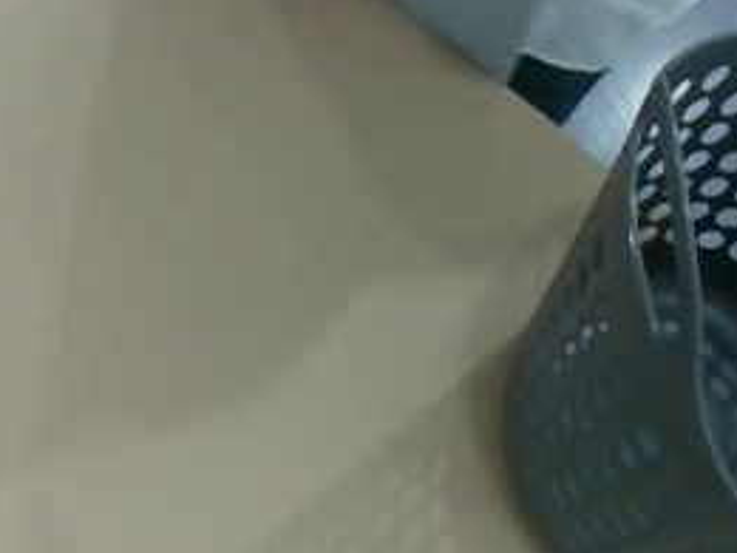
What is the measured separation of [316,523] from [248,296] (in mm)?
115

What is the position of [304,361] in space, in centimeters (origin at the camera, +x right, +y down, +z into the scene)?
(-3.1, 4.1, 49.3)

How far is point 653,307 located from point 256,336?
9.32 inches

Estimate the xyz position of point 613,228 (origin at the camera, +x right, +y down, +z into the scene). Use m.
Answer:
(0.081, -0.016, 0.334)

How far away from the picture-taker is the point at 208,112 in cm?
53.7

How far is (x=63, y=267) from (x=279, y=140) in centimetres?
13.2

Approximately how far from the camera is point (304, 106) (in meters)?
0.551

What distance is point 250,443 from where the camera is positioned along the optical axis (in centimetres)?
47.0

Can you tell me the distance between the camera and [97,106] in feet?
1.717

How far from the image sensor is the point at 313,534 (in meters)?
0.459

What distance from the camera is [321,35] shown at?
1.881ft

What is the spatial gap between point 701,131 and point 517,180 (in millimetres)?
150

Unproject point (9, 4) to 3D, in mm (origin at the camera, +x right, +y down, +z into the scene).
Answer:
(-201, -153, 538)

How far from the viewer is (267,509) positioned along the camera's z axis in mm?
460

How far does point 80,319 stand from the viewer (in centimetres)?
47.6

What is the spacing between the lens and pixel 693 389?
11.36 inches

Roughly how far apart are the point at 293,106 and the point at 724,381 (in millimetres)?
276
